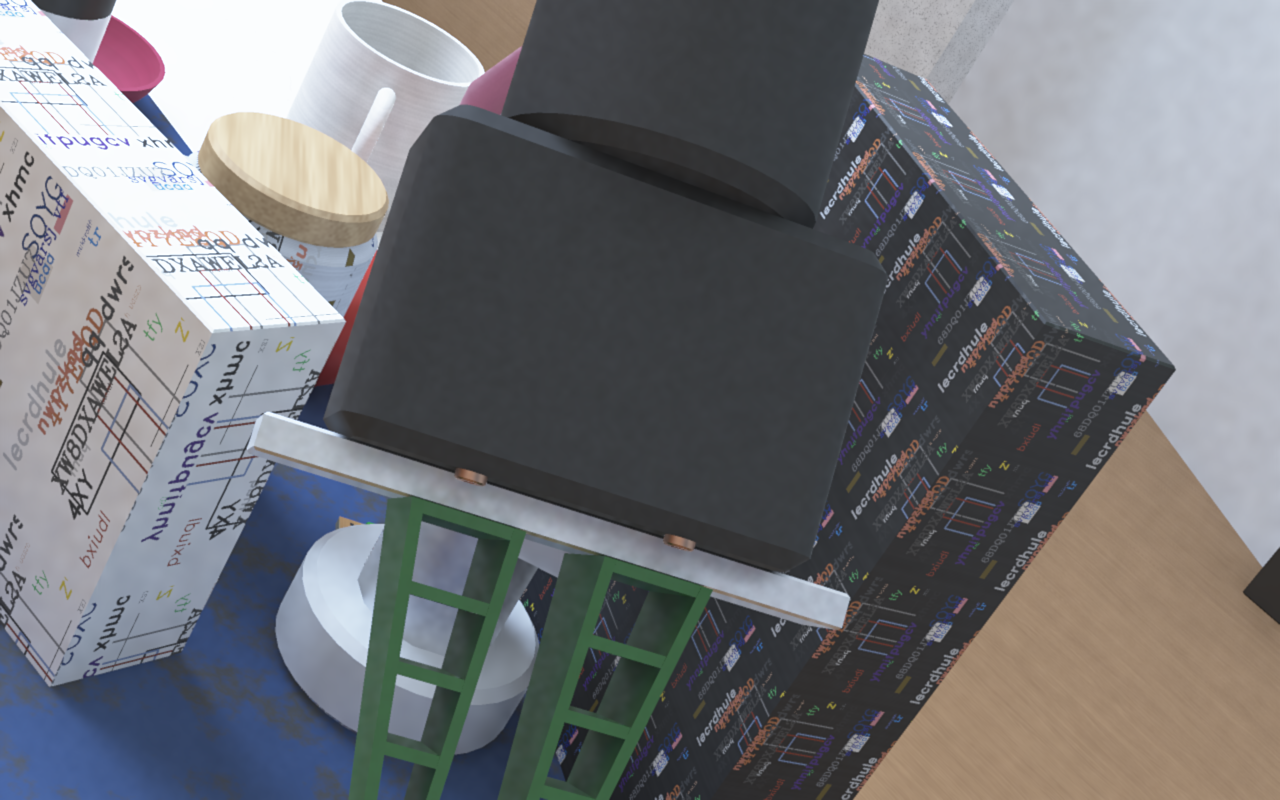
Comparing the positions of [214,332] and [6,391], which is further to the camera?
[6,391]

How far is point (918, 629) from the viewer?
2.009 feet

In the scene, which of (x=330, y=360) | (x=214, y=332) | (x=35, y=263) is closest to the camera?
(x=214, y=332)

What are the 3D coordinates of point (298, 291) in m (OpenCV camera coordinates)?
(-0.113, -0.036, 0.609)

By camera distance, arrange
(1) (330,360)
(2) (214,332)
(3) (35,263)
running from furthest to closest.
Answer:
(1) (330,360) → (3) (35,263) → (2) (214,332)

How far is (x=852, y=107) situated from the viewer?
0.662 meters

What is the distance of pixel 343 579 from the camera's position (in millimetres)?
700

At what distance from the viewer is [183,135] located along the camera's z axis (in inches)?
40.07

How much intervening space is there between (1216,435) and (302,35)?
300.4 cm

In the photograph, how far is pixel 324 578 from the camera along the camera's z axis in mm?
694

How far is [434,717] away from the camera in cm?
29.1

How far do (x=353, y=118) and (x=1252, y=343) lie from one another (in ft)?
10.414

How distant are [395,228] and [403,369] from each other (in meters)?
0.025

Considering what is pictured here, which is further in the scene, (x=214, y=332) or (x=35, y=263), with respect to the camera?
(x=35, y=263)

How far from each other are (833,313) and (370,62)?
0.735 m

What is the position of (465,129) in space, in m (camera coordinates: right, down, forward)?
(-0.026, -0.040, 0.275)

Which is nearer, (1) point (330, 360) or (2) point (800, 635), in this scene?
(2) point (800, 635)

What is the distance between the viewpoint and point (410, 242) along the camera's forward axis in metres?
0.273

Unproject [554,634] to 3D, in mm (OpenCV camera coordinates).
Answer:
(-14, 38, 297)

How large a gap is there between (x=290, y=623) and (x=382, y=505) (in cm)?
13.0

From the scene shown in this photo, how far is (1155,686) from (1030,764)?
0.486m

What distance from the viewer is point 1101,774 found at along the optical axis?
2645 mm

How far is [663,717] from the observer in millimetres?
673
